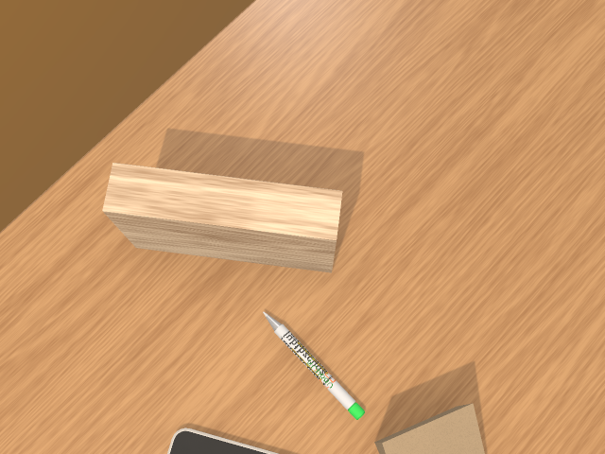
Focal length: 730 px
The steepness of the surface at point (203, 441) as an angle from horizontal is 1 deg.
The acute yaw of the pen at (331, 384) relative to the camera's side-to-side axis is 47 deg.
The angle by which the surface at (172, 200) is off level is 0 deg.
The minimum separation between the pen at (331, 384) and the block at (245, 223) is 4 cm.
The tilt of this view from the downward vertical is 16 deg.
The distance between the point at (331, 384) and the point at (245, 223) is 15 cm.
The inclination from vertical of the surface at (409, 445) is 46 deg.
